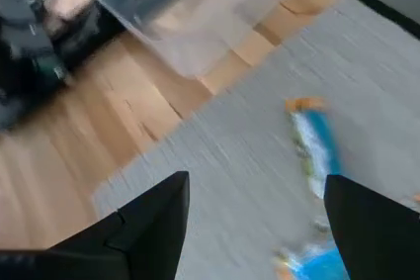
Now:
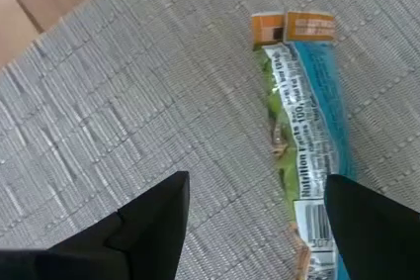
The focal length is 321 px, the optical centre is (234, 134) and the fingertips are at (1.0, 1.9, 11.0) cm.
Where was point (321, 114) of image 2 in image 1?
[323, 141]
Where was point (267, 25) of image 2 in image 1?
[292, 103]
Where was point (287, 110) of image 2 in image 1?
[305, 140]
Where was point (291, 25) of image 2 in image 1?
[304, 103]
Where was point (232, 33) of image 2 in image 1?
[276, 111]
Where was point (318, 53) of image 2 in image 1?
[318, 114]
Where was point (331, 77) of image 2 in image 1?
[326, 124]
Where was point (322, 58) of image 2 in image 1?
[320, 116]
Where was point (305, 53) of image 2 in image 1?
[312, 115]
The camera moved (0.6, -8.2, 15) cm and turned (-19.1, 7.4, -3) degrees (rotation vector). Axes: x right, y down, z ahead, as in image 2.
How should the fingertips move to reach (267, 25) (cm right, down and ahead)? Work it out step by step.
Match in image 1: (292, 103)
Lens distortion: small
Corrected for the turn = (292, 103) rotated by (19.1, -7.4, 3) degrees = (258, -9)
Parallax in y = -9 - 25 = -34 px
Pixels from centre = -9 - 134 = -143 px
Depth = (focal length × move down - pixels from centre × move ahead) / parallax = (321 × (-8.2) - (-143) × 15) / (-34) = (-2632.2 - (-2145)) / (-34) = -487.2 / (-34) = 14.3 cm
Right of the camera = (x - centre x) × depth / focal length = (267 - 234) × 14.3 / 321 = 1.5 cm
Down from the camera = (y - centre y) × depth / focal length = (25 - 134) × 14.3 / 321 = -4.9 cm
From the fingertips = (right, down, depth) - fingertips = (1.5, -4.9, 14.3) - (1.0, 1.9, 11.0) = (0.5, -6.8, 3.3) cm
Would closing now pinch that exact spot? no
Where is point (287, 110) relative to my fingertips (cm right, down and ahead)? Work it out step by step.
Match in image 1: (305, 140)
Lens distortion: small
Corrected for the turn = (305, 140) rotated by (19.1, -7.4, 3) degrees = (267, 33)
Parallax in y = 33 - 110 = -77 px
Pixels from centre = 33 - 134 = -101 px
Depth = (focal length × move down - pixels from centre × move ahead) / parallax = (321 × (-8.2) - (-101) × 15) / (-77) = (-2632.2 - (-1515)) / (-77) = -1117.2 / (-77) = 14.5 cm
Right of the camera = (x - centre x) × depth / focal length = (287 - 234) × 14.5 / 321 = 2.4 cm
Down from the camera = (y - centre y) × depth / focal length = (110 - 134) × 14.5 / 321 = -1.1 cm
From the fingertips = (right, down, depth) - fingertips = (2.4, -1.1, 14.5) - (1.0, 1.9, 11.0) = (1.4, -3.0, 3.5) cm
Would closing now pinch that exact spot? no
